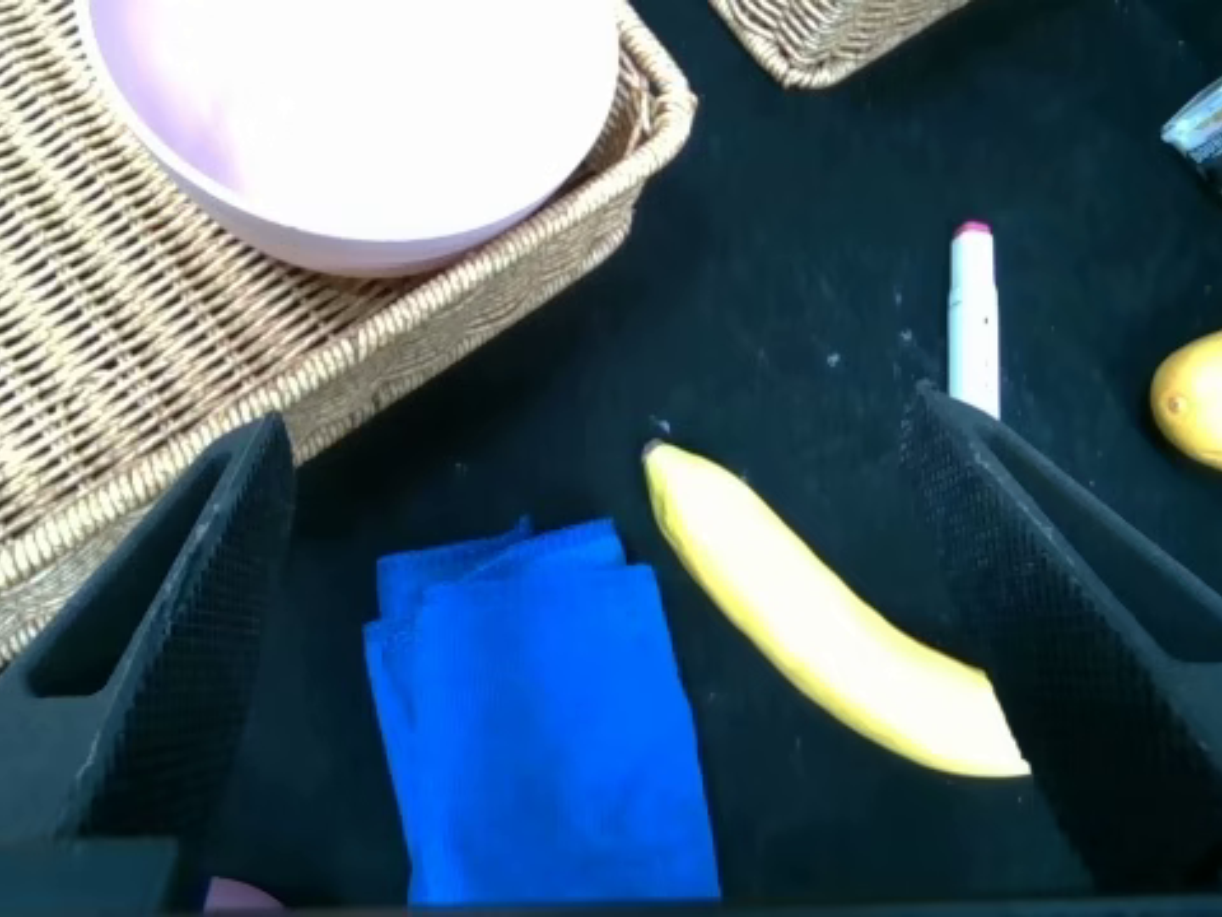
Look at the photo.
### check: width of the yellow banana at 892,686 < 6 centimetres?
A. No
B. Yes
B

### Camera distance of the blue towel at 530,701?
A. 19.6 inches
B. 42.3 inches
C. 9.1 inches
C

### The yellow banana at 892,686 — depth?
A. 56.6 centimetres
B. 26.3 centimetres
B

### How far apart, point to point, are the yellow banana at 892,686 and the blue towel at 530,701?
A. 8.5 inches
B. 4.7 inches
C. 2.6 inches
B

